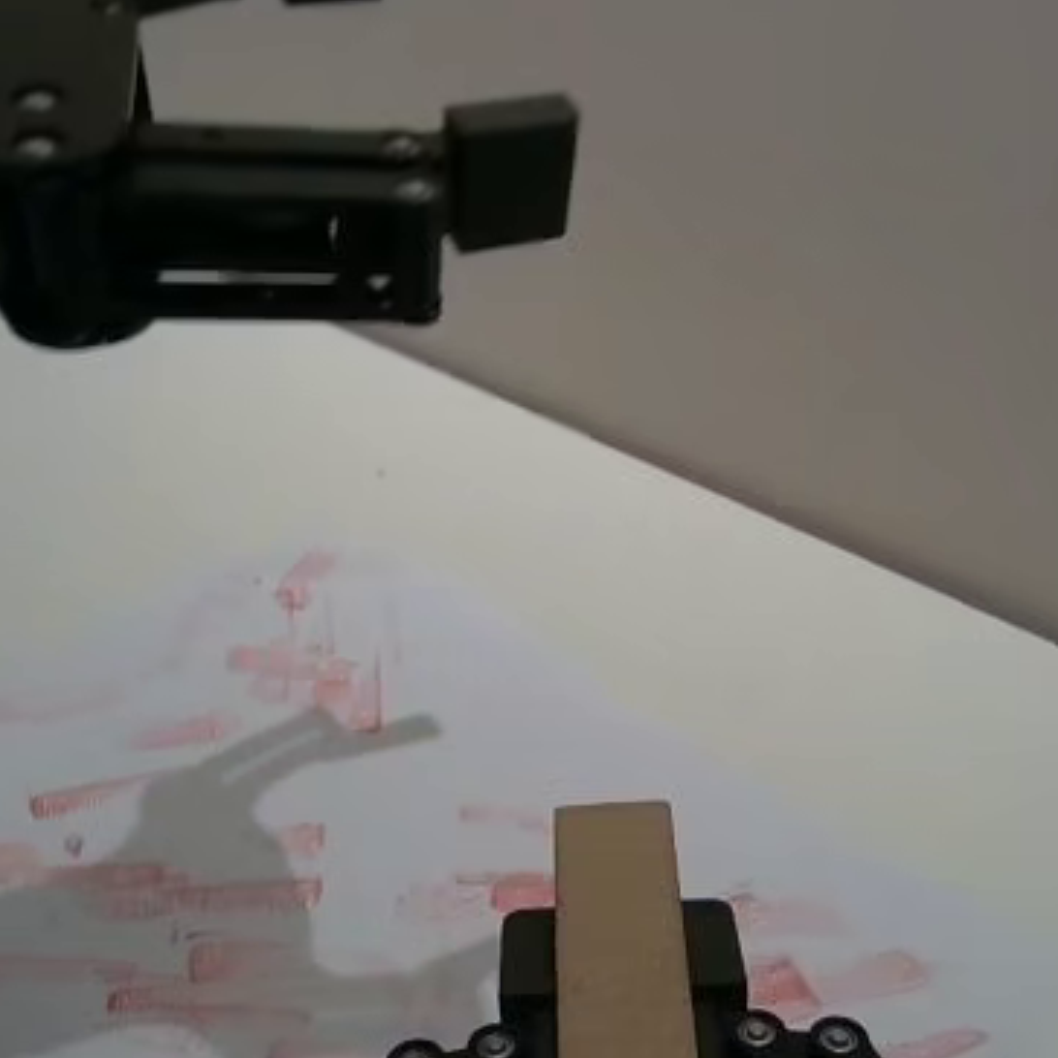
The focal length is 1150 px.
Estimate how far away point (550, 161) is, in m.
0.17
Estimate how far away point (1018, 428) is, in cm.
40.8
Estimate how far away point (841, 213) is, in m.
0.41
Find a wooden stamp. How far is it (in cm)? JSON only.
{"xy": [620, 966], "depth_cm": 15.1}
